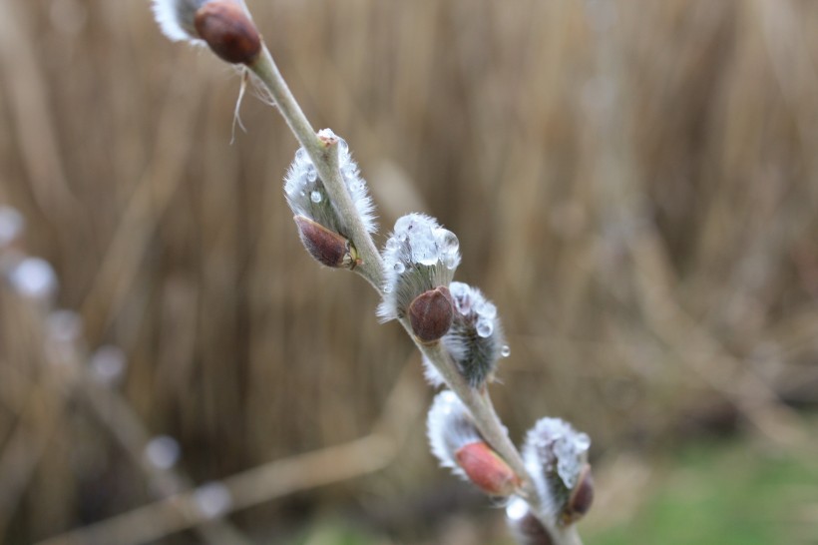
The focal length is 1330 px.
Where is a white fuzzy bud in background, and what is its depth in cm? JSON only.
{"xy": [416, 263], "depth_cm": 13.6}
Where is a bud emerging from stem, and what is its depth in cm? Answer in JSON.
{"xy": [467, 447], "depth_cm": 15.0}
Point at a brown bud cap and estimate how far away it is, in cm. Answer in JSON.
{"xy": [487, 469], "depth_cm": 14.8}
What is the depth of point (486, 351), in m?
0.15
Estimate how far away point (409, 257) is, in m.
0.14
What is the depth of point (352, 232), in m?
0.14
